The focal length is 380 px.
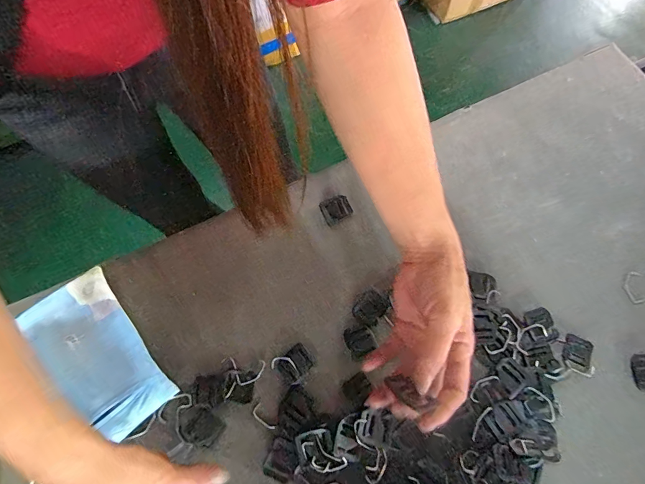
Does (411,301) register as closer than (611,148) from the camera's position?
Yes

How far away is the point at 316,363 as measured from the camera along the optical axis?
391 millimetres

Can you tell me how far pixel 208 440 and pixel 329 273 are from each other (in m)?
0.20

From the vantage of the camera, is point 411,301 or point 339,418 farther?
point 339,418

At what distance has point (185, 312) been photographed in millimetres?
412

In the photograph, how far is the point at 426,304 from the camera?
11.31 inches

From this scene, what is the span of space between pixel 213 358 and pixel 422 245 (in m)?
0.24

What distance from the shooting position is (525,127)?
0.52m

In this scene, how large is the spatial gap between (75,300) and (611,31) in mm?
1921

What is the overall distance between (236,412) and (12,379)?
19.3 centimetres

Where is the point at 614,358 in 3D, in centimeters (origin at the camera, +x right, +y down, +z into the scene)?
(30.7, 12.3, 39.9)

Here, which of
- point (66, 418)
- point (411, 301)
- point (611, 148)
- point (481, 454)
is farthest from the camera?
point (611, 148)

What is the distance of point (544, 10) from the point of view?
1.48 metres

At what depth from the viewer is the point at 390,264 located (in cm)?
42.3

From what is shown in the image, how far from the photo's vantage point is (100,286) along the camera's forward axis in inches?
15.66

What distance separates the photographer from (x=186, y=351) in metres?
0.39

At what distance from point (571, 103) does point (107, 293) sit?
0.64 meters

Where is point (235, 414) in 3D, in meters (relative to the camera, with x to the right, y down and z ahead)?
(-0.086, 0.170, 0.372)

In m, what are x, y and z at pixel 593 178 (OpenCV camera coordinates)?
(0.347, -0.082, 0.485)

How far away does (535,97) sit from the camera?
20.90 inches

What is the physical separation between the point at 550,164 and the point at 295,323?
0.39 meters

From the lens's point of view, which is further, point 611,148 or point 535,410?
point 611,148

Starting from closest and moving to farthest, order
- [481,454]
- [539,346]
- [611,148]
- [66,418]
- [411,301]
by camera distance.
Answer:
1. [66,418]
2. [411,301]
3. [481,454]
4. [539,346]
5. [611,148]
